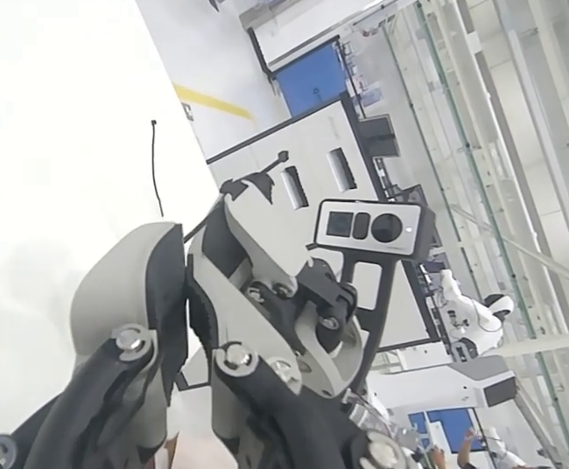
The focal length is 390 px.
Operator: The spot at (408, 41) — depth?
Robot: Roughly 4.097 metres from the viewpoint.
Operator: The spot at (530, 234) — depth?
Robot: Roughly 4.443 metres from the viewpoint.
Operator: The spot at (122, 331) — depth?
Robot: Roughly 0.084 metres from the viewpoint.
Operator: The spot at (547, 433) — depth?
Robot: Roughly 4.684 metres from the viewpoint.
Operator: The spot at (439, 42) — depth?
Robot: Roughly 4.106 metres from the viewpoint.
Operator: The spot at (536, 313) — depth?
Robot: Roughly 4.562 metres from the viewpoint.
